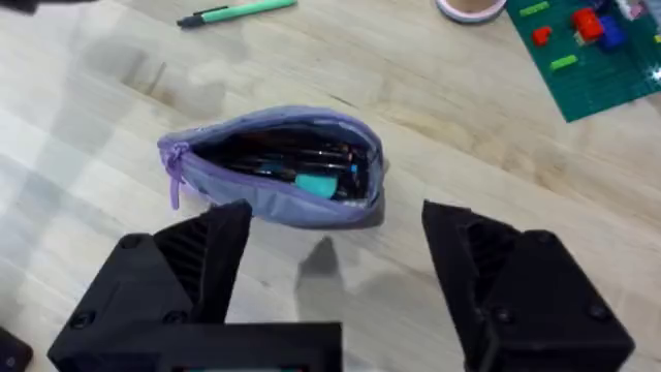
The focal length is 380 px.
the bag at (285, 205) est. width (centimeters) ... 9.6
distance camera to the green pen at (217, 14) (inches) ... 17.7
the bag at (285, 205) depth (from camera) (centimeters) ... 31.5
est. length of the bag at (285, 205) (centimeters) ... 19.1
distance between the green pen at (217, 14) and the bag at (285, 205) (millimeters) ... 275
